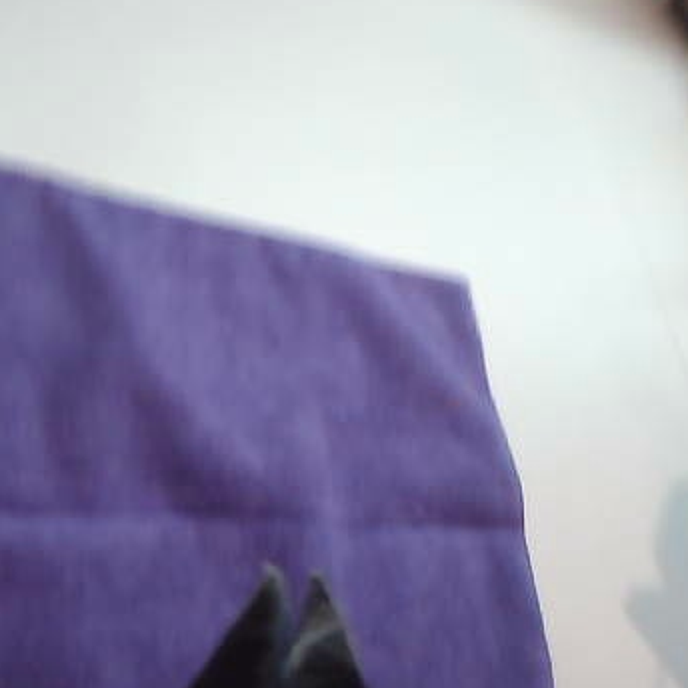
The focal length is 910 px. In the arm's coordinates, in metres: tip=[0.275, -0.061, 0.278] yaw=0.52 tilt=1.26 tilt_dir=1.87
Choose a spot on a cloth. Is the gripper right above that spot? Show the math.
Cloth: at (171, 405)
Going straight down, the gripper lands: left of the image
Offset right in the image ≈ 0.071 m
Offset up in the image ≈ 0.155 m
Image right, in the arm's axes = (cos(yaw), sin(yaw)) = (cos(0.52), sin(0.52)) = (0.868, 0.497)
Image up, in the arm's axes = (-sin(yaw), cos(yaw)) = (-0.497, 0.868)
Move = offset right · image right + offset up · image up = 0.071 · (0.868, 0.497) + 0.155 · (-0.497, 0.868) = (-0.015, 0.170) m
New position = tip + move = (0.275, -0.061) + (-0.015, 0.170) = (0.260, 0.109) m
Distance to move = √((-0.015)² + 0.170²) = 0.171 m
Lined up (within 0.02 m)? 0.171 ≥ 0.02, so no
